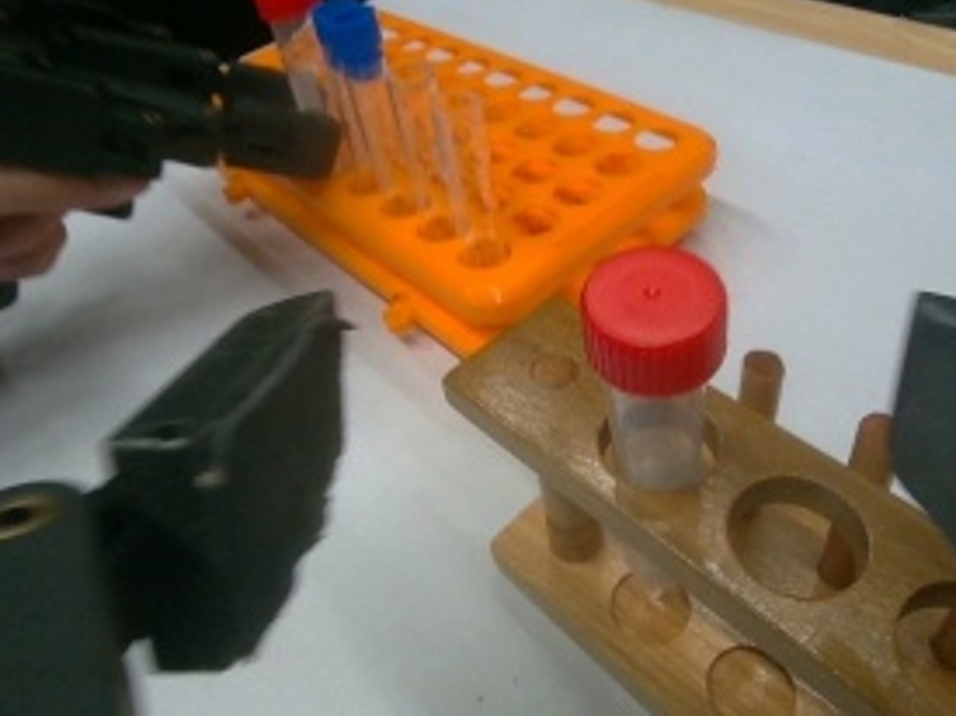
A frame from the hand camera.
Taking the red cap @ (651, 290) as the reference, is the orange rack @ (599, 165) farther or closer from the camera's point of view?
farther
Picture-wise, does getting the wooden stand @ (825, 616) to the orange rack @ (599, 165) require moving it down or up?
up
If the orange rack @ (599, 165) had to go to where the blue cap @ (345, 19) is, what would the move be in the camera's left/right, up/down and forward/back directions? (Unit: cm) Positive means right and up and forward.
(-8.3, 3.6, -5.5)
